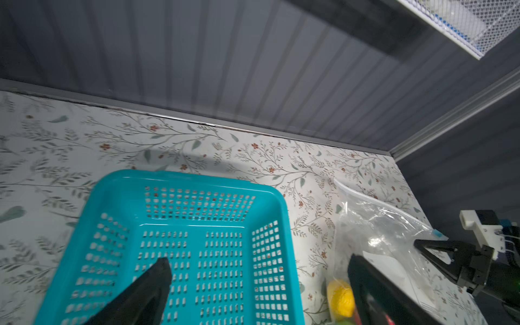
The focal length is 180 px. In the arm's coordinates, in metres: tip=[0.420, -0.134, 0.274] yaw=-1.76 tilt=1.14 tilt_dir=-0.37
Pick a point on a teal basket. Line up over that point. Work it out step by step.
Teal basket: at (214, 224)
Spot straight below the gripper: (199, 294)
Error right in the image ≈ 0.008 m
Error up in the image ≈ 0.102 m
Image right, in the arm's axes = (cos(yaw), sin(yaw)) = (cos(-1.76), sin(-1.76)) = (-0.188, -0.982)
Image up, in the arm's axes = (-sin(yaw), cos(yaw)) = (0.982, -0.188)
Move = error right × image right + error up × image up = 0.008 × (-0.188, -0.982) + 0.102 × (0.982, -0.188) = (0.099, -0.027) m
New position = tip + move = (0.420, -0.134) + (0.099, -0.027) = (0.519, -0.161) m
Length of the move = √(0.099² + (-0.027)²) = 0.103 m
Lined up already (within 0.02 m)? 0.103 ≥ 0.02, so no
